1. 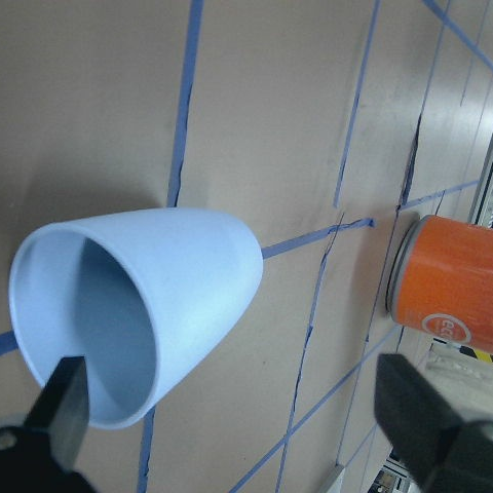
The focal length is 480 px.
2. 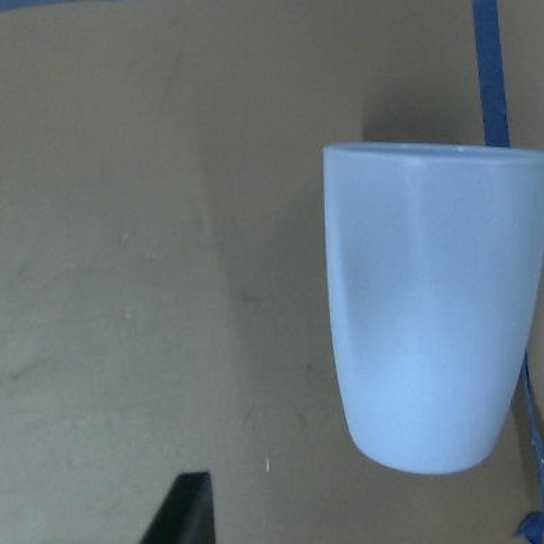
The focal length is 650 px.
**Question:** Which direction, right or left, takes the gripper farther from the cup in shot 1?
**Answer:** Right.

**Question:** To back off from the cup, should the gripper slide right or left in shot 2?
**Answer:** Left.

